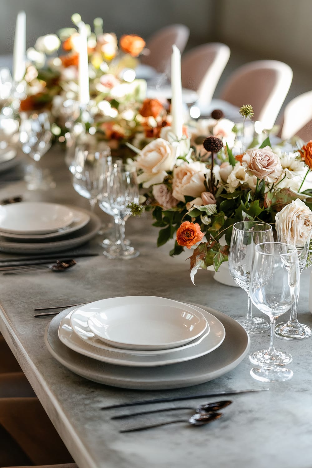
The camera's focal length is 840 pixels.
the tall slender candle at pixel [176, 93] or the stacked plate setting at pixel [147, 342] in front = stacked plate setting
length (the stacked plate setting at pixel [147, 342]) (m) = 0.3
